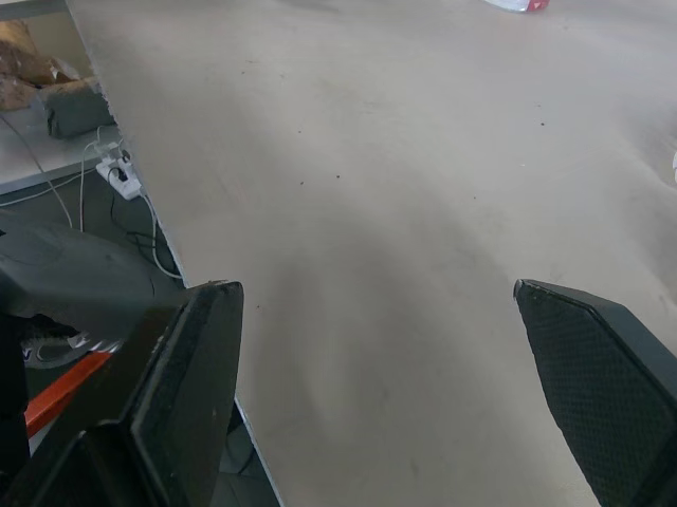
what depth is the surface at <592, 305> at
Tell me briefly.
2.9 inches or so.
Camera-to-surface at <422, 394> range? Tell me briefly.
5.2 inches from the camera.
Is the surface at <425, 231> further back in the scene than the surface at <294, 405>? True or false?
true
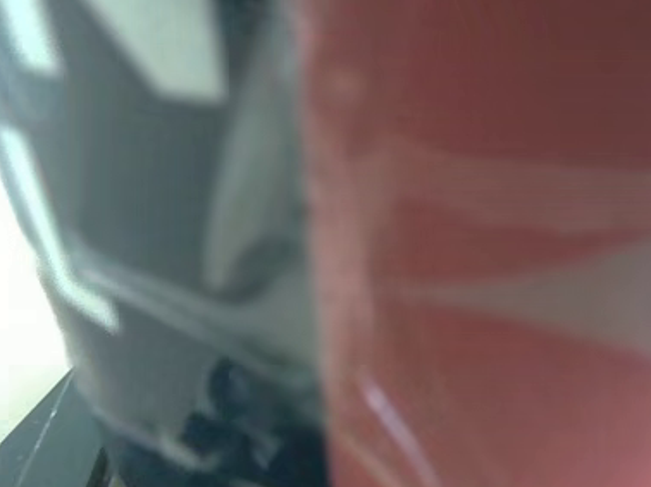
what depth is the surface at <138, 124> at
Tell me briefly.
1.6 inches or so.
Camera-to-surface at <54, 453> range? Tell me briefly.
2.5 inches from the camera.
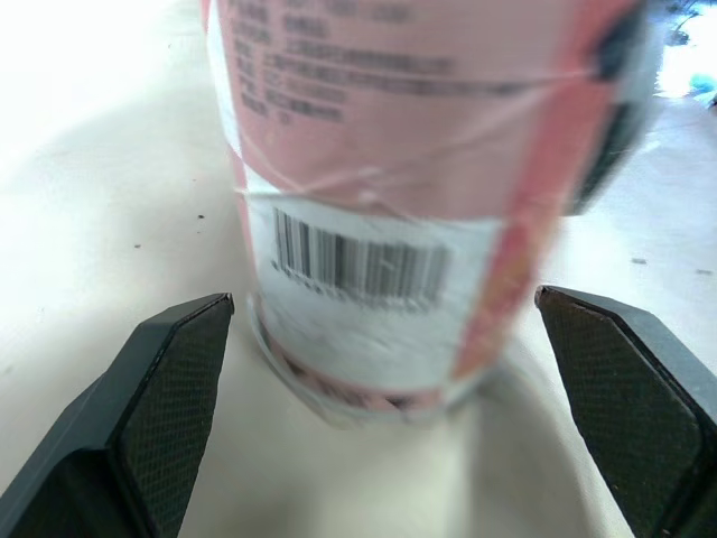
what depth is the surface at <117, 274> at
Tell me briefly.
4.8 inches or so.
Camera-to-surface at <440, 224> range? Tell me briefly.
2.4 inches from the camera.
